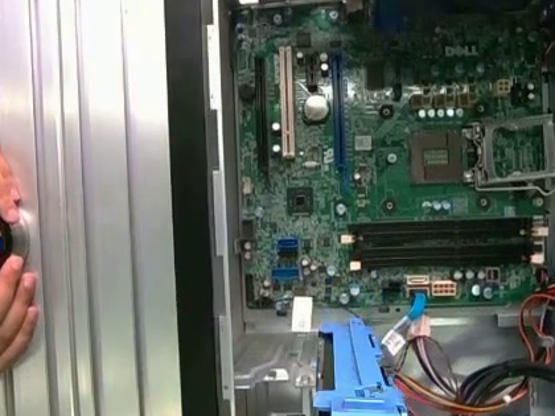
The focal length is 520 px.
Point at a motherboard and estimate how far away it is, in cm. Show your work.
Location: (401, 159)
Opposite edges: (397, 34), (403, 300)
Apparent span = sqrt((403 - 397)^2 + (300 - 34)^2) = 266 px
Physical span: about 21.2 cm
Depth = focal length * physical span / apparent span = 520 * 21.2 / 266 = 41.4 cm
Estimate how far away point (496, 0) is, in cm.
34.7
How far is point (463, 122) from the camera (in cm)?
41.6
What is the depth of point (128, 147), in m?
0.445
